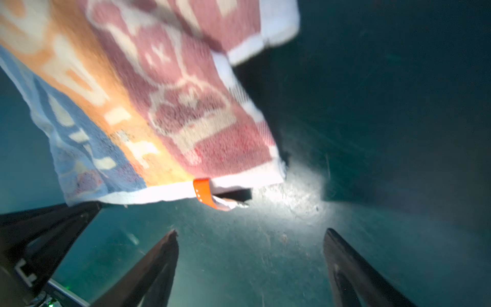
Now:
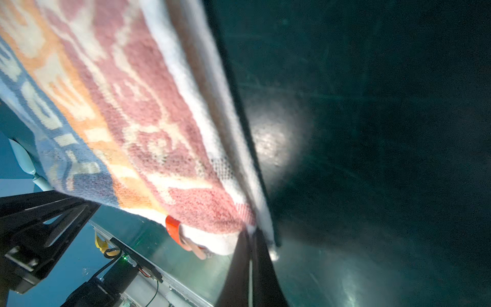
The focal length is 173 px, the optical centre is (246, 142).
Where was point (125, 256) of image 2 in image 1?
[51, 303]
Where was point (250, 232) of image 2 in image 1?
moved
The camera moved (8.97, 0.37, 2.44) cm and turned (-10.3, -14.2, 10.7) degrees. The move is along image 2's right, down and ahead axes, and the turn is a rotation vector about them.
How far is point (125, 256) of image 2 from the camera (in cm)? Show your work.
Match in image 1: (51, 303)
Lens distortion: small, but non-square pixels can throw off triangulation
Depth ≈ 43.5 cm
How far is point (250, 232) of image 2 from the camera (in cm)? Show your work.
Match in image 1: it moved, so can't triangulate
Depth ≈ 8.4 cm
